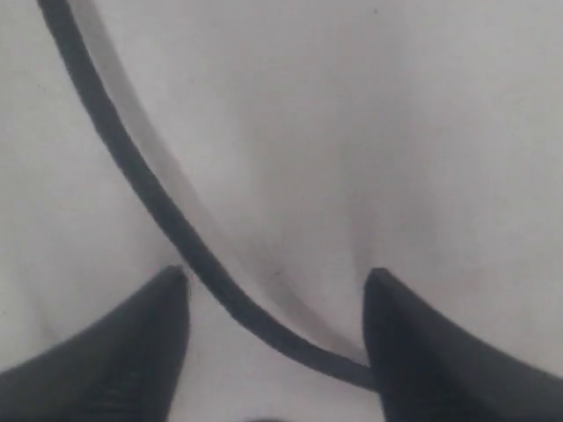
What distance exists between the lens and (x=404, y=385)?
0.086 m

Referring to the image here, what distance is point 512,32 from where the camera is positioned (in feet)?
0.428

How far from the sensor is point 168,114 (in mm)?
128

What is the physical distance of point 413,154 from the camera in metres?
0.134

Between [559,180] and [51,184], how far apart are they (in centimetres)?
15.6

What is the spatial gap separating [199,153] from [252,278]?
4.3cm

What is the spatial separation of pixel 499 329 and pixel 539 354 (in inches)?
0.72

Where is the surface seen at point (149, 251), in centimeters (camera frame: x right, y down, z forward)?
(-4.0, 1.9, 13.4)

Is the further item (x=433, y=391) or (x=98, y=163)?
(x=98, y=163)

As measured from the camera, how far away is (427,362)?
7.5 centimetres

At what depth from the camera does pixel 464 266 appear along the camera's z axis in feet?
0.464

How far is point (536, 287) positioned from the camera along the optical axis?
144 millimetres

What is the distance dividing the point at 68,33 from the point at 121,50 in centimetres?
1.4

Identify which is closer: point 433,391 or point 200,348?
point 433,391

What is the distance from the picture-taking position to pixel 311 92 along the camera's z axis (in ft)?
0.426

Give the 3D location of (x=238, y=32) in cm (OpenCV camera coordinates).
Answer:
(-1.2, -4.6, 12.6)

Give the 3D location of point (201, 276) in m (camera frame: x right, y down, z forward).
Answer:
(-0.024, 0.026, 0.134)

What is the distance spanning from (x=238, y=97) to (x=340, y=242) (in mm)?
55

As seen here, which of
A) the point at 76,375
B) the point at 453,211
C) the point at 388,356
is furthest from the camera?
the point at 453,211

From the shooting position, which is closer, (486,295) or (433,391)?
(433,391)

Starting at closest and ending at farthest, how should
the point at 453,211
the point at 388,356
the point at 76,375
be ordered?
the point at 76,375, the point at 388,356, the point at 453,211

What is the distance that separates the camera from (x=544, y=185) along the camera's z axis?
0.455 ft

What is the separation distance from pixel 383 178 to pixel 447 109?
0.092 feet
